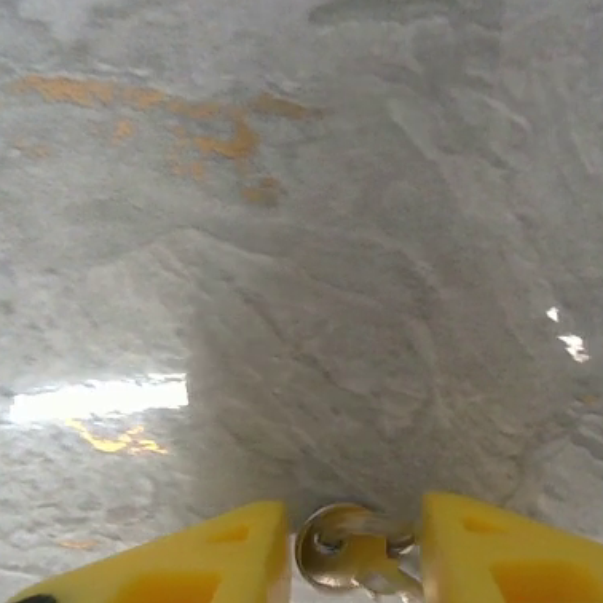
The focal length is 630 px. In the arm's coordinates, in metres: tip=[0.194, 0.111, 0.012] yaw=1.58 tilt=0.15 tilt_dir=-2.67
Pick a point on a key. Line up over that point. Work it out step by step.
Key: at (356, 554)
Where the gripper would land: (356, 513)
Offset right in the image ≈ 0.000 m
Offset up in the image ≈ -0.007 m
Image right, in the arm's axes = (cos(yaw), sin(yaw)) = (cos(1.58), sin(1.58)) = (-0.009, 1.000)
Image up, in the arm's axes = (-sin(yaw), cos(yaw)) = (-1.000, -0.009)
Move = offset right × image right + offset up × image up = 0.000 × (-0.009, 1.000) + (-0.007) × (-1.000, -0.009) = (0.007, 0.000) m
Target = tip + move = (0.194, 0.111) + (0.007, 0.000) = (0.201, 0.111) m
Distance to move = √(0.007² + 0.000²) = 0.007 m
Already lined up (within 0.02 m)? 0.007 < 0.02, so yes
